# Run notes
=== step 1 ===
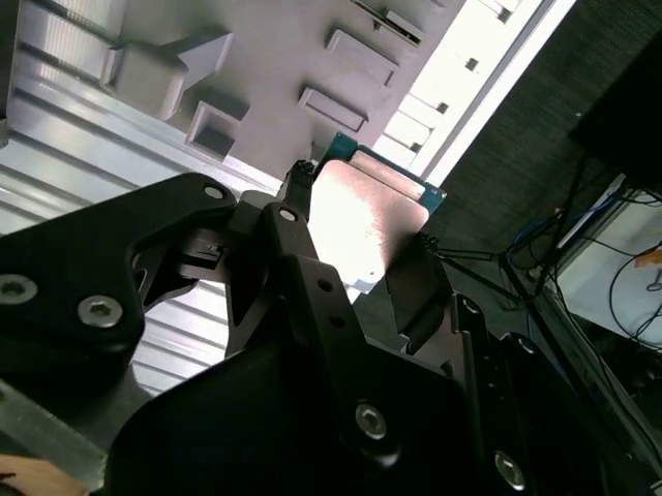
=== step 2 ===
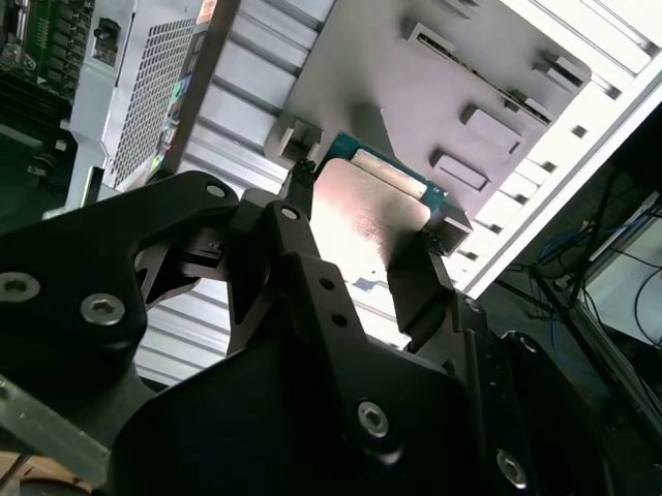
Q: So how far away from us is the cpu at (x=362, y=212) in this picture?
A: 14.8 cm
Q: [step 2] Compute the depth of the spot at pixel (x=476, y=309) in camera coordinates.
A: 11.8 cm
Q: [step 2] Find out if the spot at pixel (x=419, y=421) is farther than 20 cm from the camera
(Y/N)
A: N
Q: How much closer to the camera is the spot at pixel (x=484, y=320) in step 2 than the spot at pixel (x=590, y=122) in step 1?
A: 102.7 cm
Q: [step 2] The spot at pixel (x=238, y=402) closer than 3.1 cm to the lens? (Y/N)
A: N
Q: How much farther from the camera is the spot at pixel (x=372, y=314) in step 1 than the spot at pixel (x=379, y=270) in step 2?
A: 140.6 cm
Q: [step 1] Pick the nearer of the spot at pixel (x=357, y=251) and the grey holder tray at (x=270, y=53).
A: The spot at pixel (x=357, y=251)
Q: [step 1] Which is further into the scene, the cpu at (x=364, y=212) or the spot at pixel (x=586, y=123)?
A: The spot at pixel (x=586, y=123)
